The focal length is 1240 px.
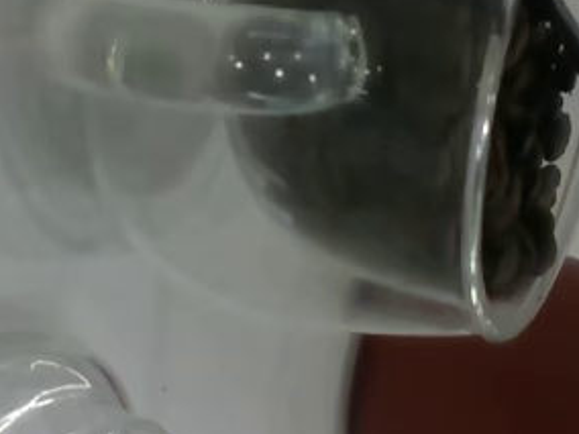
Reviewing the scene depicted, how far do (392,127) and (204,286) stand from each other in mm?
117

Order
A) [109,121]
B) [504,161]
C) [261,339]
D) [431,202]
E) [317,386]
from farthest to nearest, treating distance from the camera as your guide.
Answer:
[317,386]
[261,339]
[109,121]
[504,161]
[431,202]

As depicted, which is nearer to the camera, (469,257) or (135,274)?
(469,257)

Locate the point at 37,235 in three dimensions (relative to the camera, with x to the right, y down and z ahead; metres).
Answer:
(-0.045, 0.003, 0.223)

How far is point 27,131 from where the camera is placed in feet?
0.70

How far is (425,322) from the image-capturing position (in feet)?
0.70

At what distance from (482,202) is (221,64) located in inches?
1.70

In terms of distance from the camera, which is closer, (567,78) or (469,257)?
(469,257)

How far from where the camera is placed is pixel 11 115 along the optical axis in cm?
20.9

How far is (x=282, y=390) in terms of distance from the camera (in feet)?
1.14

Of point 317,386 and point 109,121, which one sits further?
point 317,386

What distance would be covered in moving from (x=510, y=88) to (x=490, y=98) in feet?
0.14

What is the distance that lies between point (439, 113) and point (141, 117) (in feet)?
0.28

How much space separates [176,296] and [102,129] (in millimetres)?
56

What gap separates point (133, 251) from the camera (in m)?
0.26

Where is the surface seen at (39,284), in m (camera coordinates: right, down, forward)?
(-0.046, 0.012, 0.227)

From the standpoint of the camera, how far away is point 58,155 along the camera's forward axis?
224 mm

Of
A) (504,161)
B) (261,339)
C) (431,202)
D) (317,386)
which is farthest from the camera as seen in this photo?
(317,386)

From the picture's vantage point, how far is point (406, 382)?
37.8cm

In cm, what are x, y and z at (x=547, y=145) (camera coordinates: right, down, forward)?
(4.8, -1.3, 23.4)

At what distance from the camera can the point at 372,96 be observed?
0.592ft

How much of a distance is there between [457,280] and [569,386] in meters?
0.19

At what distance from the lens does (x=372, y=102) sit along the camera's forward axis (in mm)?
181
